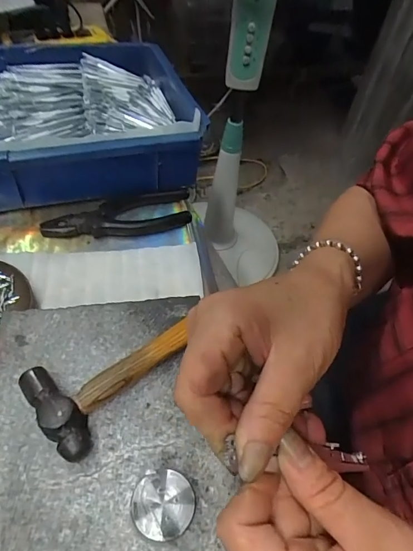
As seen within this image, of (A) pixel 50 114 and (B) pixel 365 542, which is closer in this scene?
(B) pixel 365 542

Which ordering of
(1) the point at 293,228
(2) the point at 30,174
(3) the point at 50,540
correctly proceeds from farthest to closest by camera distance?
(1) the point at 293,228, (2) the point at 30,174, (3) the point at 50,540

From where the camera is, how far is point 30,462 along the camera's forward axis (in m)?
0.234

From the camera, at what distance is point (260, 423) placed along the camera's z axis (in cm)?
17.0

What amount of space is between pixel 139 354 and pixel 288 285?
120 mm

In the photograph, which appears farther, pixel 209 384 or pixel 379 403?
pixel 379 403

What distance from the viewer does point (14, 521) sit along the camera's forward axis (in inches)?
8.44

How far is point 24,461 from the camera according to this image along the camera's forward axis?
23.3 centimetres

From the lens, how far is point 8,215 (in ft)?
1.427

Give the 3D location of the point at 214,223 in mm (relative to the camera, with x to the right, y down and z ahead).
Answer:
(20, -141, 1057)

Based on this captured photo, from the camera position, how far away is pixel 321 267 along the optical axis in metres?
0.228

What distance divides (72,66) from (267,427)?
0.617 metres

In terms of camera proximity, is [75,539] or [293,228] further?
[293,228]

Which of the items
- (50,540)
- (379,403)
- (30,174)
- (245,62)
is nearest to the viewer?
(50,540)

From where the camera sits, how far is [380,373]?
0.888ft

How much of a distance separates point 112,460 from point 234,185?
2.715ft

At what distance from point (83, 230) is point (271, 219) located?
3.062 ft

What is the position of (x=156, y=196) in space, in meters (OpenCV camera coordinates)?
(-0.059, -0.093, 0.462)

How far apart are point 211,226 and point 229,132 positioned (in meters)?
0.271

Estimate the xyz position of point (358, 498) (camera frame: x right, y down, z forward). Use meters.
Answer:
(0.065, 0.096, 0.168)

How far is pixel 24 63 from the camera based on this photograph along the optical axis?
57.4 cm

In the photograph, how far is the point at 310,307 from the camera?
0.632 ft

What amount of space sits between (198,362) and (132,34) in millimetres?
1319
